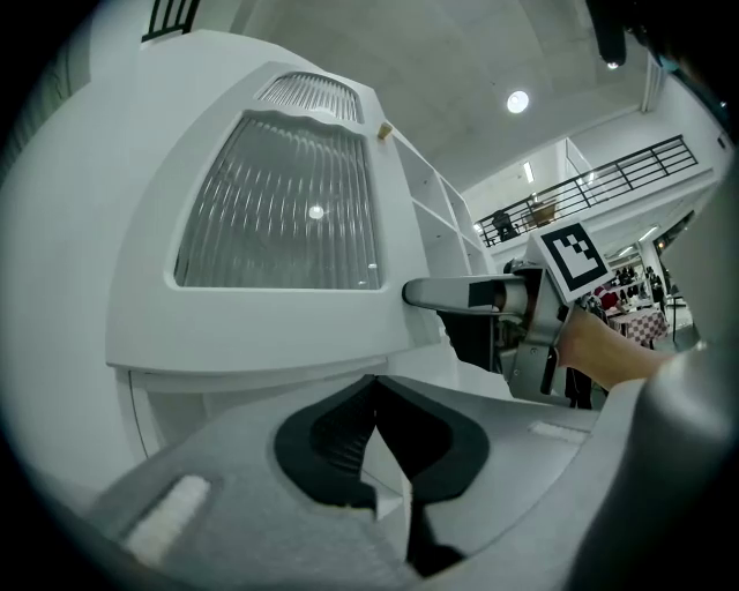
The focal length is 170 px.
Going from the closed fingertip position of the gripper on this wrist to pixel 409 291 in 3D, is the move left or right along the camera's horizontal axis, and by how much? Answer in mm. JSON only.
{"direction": "right", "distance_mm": 29}

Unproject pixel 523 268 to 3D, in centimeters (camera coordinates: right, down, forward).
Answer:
(13.1, -2.1, 12.1)

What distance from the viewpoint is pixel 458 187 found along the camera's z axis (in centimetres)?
451.2

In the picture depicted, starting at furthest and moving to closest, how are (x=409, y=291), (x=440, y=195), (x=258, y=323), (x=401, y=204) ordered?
(x=440, y=195)
(x=401, y=204)
(x=409, y=291)
(x=258, y=323)

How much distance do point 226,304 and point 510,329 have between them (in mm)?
246

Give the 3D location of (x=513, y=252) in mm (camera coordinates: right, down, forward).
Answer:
(3181, -919, 3219)

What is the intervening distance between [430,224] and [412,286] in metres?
0.405

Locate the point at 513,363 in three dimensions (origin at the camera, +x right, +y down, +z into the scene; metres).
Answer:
(0.130, 0.064, 0.127)

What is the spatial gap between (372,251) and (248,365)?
0.477 feet

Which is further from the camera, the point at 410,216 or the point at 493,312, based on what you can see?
the point at 410,216

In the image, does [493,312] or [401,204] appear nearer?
[493,312]

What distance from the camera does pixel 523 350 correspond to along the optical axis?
0.394 feet

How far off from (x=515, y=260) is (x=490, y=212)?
588.7cm

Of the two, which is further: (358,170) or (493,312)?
(358,170)

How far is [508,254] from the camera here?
3.311m

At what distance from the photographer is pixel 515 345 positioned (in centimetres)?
13.2

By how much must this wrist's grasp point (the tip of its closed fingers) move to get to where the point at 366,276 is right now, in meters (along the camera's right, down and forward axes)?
(-0.012, -0.069, 0.055)

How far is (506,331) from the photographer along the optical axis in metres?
0.151

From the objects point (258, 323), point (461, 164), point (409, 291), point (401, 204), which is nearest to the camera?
point (258, 323)

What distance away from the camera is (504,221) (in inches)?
138.40

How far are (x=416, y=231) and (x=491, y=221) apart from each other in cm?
511.1

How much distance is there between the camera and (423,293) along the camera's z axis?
161 millimetres

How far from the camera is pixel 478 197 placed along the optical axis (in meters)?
4.530

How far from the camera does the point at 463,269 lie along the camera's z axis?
0.523m

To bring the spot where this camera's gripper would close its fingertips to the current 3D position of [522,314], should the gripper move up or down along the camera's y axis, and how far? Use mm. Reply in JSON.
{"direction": "up", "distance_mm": 35}

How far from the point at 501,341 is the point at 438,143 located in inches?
204.27

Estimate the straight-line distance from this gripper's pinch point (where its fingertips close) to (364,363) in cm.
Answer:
10.4
